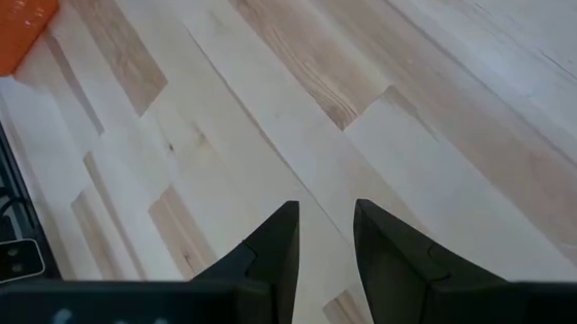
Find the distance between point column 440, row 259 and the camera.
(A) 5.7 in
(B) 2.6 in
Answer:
B
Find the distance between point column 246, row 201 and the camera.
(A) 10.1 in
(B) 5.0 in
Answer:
A
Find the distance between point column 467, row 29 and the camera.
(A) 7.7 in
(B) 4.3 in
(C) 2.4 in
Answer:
A
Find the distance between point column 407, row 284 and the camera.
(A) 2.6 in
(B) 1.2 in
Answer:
A
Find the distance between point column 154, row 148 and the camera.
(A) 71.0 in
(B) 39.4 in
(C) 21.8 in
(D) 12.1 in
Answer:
D
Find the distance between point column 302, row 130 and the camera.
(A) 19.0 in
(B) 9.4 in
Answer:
B
